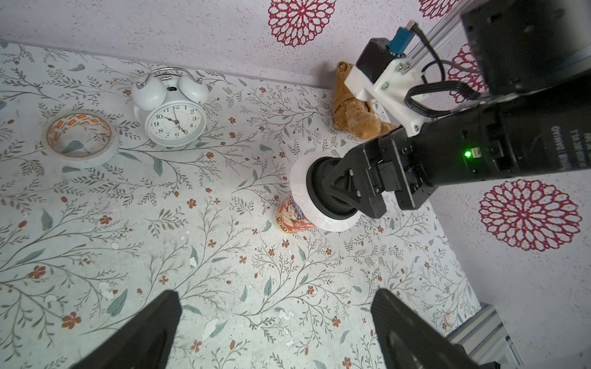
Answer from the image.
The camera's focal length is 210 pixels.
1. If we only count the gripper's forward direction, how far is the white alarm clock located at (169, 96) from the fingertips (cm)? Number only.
27.4
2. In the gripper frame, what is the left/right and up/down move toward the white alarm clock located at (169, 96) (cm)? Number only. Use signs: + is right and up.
[-16.9, 5.6]
